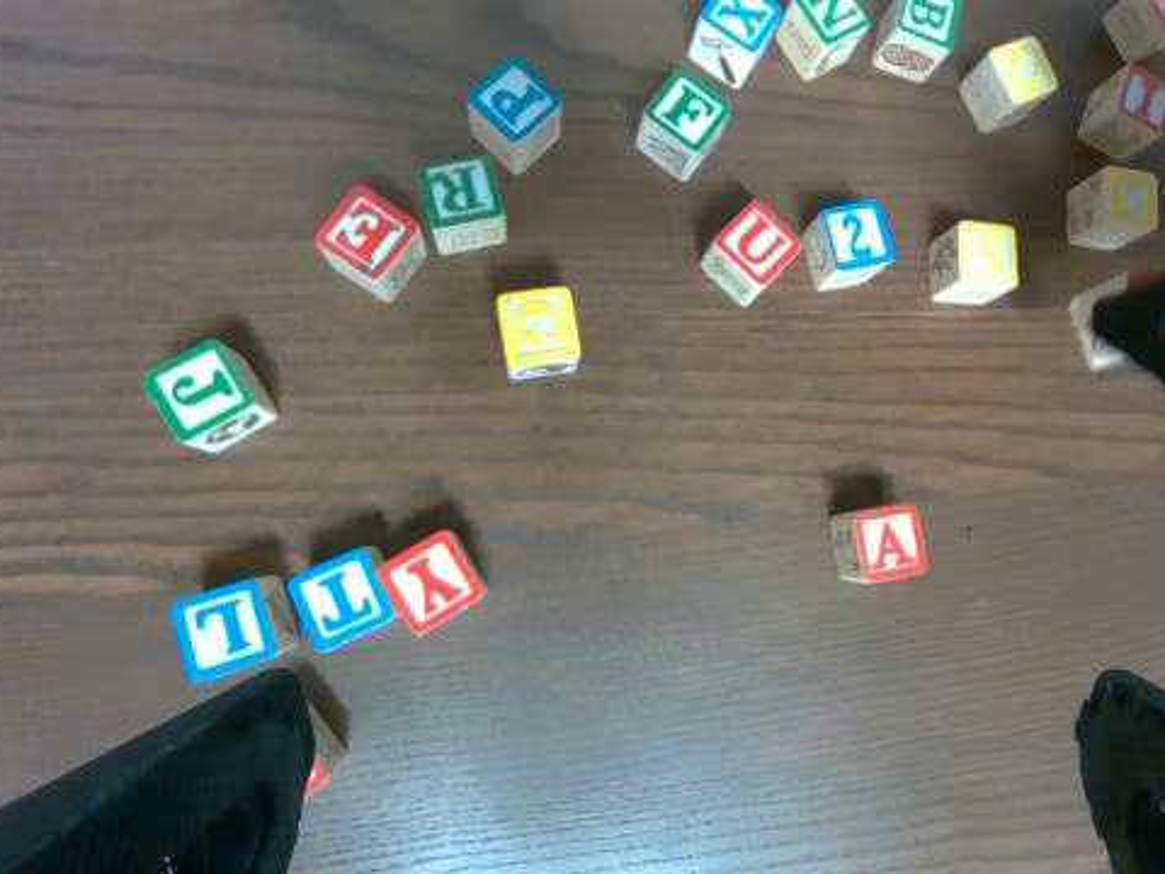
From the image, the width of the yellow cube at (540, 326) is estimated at 2.9 cm.
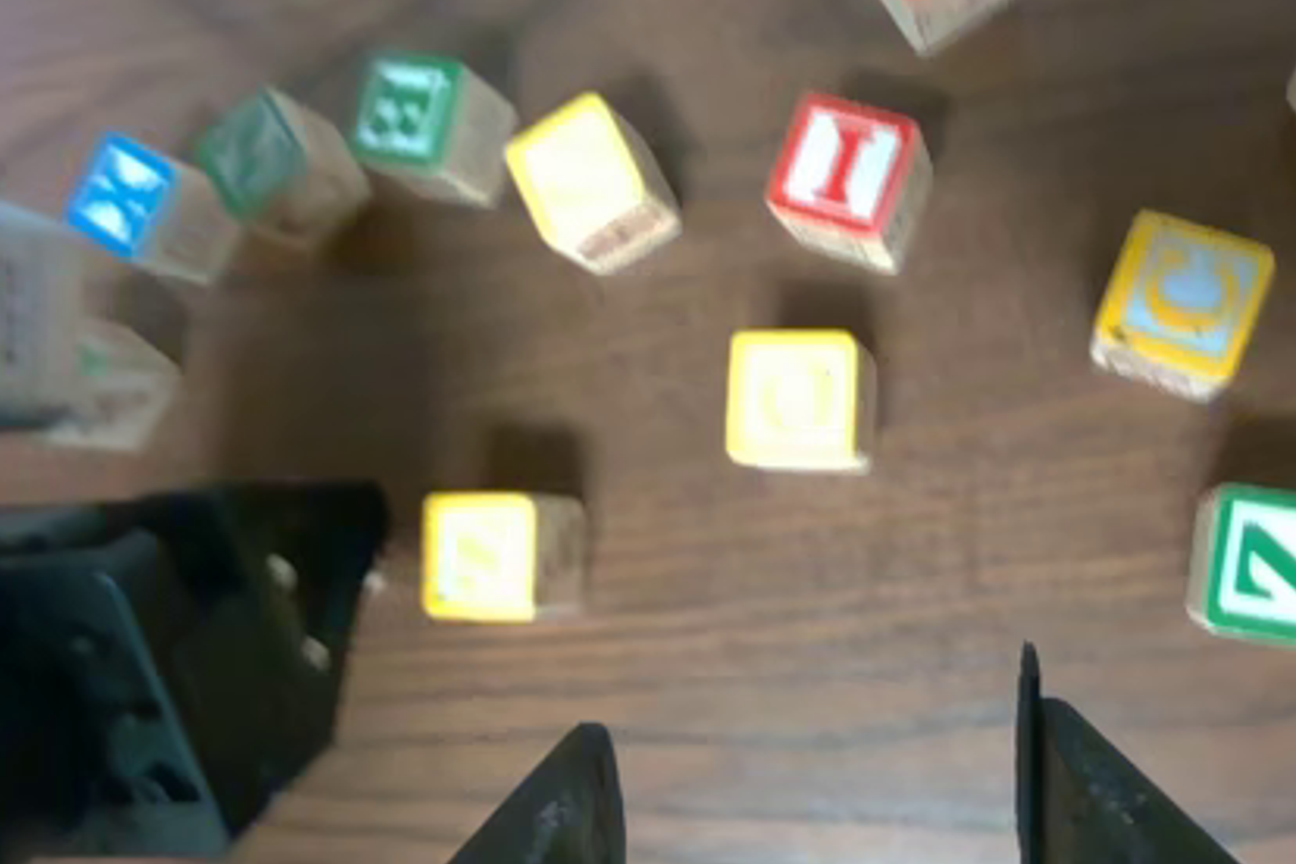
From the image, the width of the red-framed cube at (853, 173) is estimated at 3.6 cm.
